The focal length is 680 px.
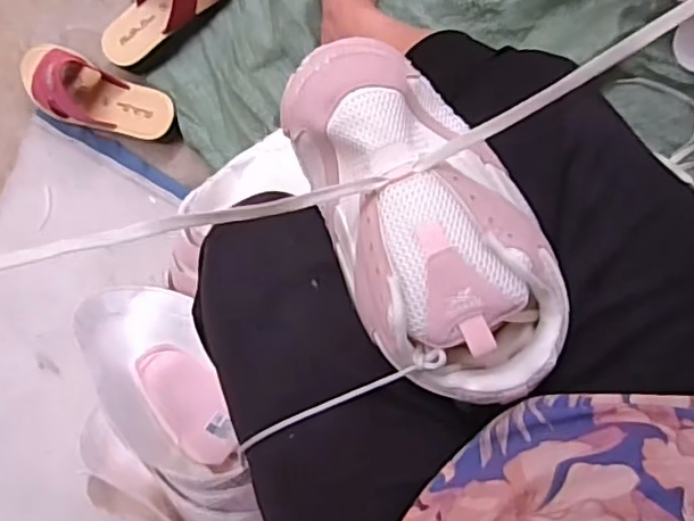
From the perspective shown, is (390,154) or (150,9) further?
(150,9)

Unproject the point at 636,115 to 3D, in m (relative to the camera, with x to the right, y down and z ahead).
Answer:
(0.335, -0.168, 0.782)

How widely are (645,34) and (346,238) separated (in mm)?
208

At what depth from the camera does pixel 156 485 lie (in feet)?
1.983

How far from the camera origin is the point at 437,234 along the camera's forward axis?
0.403 metres

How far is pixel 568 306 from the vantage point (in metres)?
0.430

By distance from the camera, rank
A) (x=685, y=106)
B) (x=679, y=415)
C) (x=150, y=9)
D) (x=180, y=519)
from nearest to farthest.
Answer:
(x=679, y=415), (x=180, y=519), (x=685, y=106), (x=150, y=9)

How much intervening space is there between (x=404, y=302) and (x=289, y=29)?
53.3 cm

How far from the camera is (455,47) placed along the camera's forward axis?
1.877 ft

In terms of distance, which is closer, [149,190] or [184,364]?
[184,364]

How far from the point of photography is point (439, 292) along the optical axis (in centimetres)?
40.0

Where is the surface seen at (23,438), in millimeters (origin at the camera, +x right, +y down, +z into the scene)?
(-420, 231, 877)

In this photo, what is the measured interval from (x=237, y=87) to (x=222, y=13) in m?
0.107

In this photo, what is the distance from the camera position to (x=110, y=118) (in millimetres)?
859

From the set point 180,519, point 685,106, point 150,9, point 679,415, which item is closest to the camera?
point 679,415

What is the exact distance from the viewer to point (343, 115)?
1.401 feet

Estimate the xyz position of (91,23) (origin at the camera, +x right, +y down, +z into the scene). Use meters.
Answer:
(-0.344, -0.319, 0.909)

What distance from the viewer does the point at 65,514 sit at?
0.860 metres

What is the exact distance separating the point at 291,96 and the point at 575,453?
0.279 metres

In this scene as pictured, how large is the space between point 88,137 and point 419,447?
671mm

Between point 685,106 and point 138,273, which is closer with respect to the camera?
point 685,106

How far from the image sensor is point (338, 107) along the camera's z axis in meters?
0.428

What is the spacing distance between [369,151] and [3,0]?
740mm
